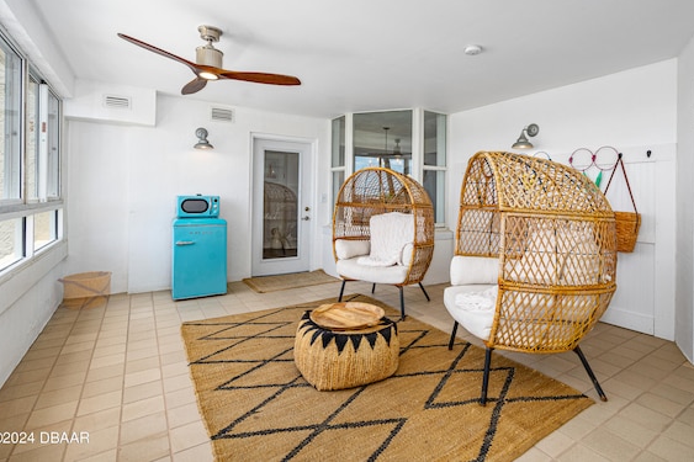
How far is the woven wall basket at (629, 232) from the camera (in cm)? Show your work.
Edge pixels: (627, 211), (627, 253)
True size: about 35.6 cm
Size in pixels = 253 - 211 = 42 px
Focal length: about 370 px
Depth = focal length * true size / size in pixels = 370 * 35.6 / 42 = 313.6 cm
